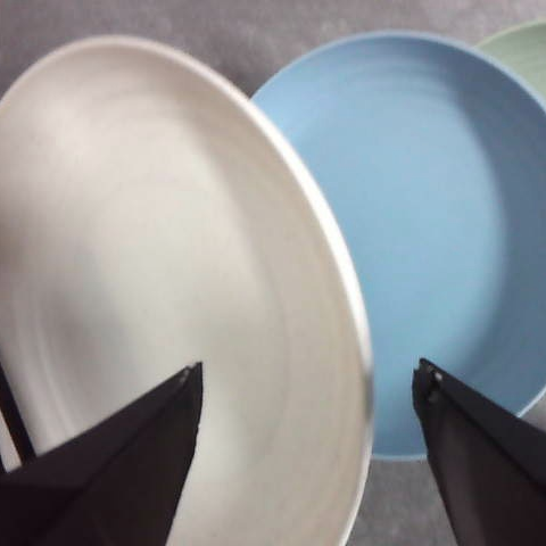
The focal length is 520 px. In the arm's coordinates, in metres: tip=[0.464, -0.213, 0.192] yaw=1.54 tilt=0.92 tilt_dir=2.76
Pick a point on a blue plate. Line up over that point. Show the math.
Blue plate: at (449, 175)
Spot straight below the gripper: (243, 420)
Error right in the image ≈ 0.088 m
Error up in the image ≈ 0.119 m
Image right, in the arm's axes = (cos(yaw), sin(yaw)) = (cos(1.54), sin(1.54)) = (0.031, 1.000)
Image up, in the arm's axes = (-sin(yaw), cos(yaw)) = (-1.000, 0.031)
Move = error right * image right + error up * image up = 0.088 * (0.031, 1.000) + 0.119 * (-1.000, 0.031) = (-0.116, 0.092) m
Target = tip + move = (0.464, -0.213) + (-0.116, 0.092) = (0.348, -0.121) m
Distance to move = sqrt((-0.116)^2 + 0.092^2) = 0.148 m
Lined up before moving (within 0.02 m)? 0.148 >= 0.02, so no
